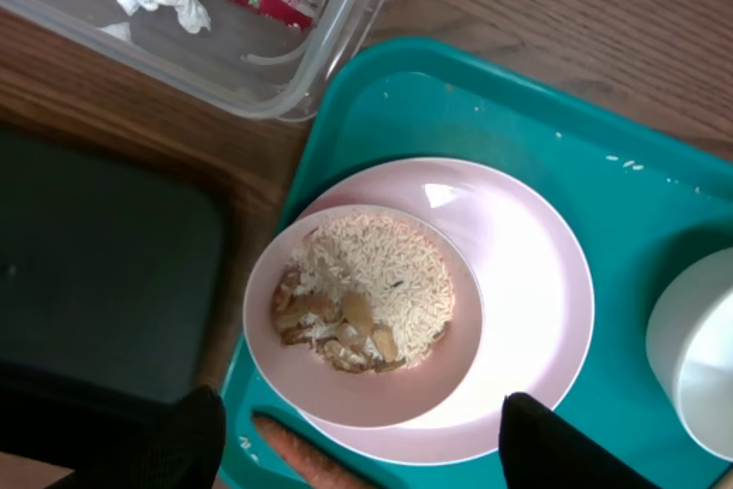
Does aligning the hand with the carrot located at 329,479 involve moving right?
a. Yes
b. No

b. No

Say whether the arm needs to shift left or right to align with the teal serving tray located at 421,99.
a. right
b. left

a. right

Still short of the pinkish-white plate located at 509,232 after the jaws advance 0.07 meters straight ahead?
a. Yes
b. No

a. Yes

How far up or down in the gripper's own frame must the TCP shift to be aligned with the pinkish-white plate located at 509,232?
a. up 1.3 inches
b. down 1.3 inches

b. down 1.3 inches

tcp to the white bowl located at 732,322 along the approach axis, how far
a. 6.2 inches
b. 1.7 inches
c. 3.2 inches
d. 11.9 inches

a. 6.2 inches

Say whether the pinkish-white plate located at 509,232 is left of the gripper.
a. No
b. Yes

a. No

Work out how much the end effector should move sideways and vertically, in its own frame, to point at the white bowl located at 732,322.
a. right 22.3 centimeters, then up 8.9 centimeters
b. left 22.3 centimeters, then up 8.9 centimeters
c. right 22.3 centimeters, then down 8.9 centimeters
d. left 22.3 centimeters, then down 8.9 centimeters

c. right 22.3 centimeters, then down 8.9 centimeters

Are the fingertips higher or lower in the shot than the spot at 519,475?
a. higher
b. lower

a. higher

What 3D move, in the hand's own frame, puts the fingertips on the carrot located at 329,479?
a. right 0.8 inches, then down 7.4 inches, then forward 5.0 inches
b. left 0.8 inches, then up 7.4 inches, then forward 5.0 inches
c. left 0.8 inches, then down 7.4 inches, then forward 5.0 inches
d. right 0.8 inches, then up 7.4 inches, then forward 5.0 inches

c. left 0.8 inches, then down 7.4 inches, then forward 5.0 inches

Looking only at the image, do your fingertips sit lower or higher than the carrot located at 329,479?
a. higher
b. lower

a. higher

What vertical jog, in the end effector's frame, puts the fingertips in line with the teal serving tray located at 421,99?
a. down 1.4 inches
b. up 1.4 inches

b. up 1.4 inches

